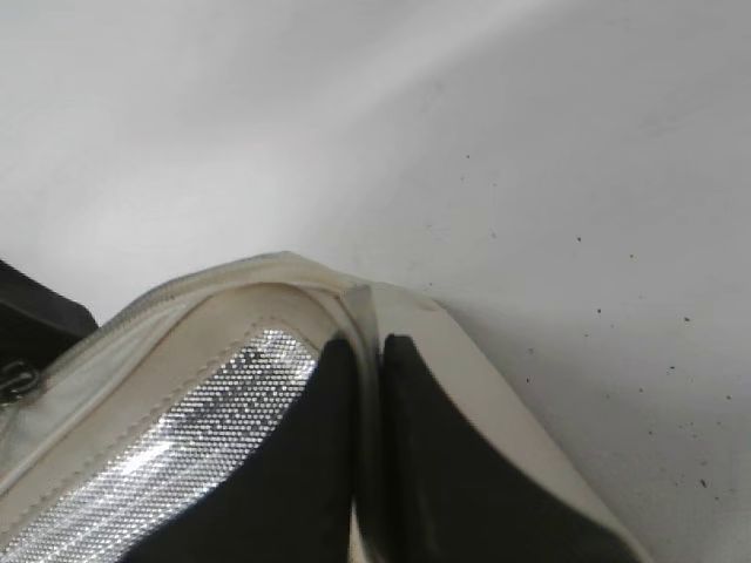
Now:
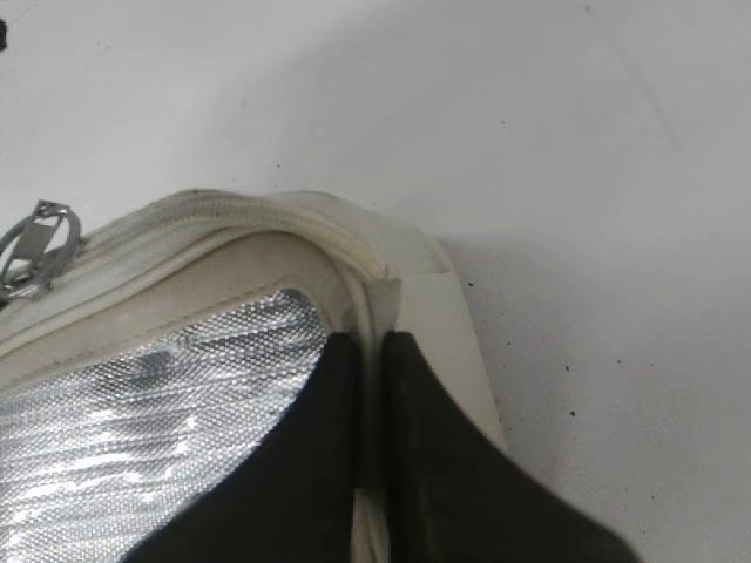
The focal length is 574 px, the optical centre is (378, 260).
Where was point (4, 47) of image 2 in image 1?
out of view
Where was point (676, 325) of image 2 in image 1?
out of view
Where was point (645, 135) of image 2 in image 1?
out of view
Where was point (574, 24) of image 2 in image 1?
out of view
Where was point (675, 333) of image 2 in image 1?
out of view
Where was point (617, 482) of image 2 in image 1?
out of view
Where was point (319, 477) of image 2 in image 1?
on the gripper
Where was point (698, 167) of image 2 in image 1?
out of view
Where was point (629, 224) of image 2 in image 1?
out of view
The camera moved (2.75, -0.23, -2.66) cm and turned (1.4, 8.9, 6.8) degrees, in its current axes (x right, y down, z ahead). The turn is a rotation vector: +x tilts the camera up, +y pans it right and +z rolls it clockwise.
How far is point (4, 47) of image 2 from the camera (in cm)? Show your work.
Match in image 1: out of view, so can't triangulate
Depth ≈ 31.9 cm
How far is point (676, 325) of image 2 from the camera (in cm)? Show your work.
Match in image 1: out of view, so can't triangulate
Depth ≈ 24.3 cm
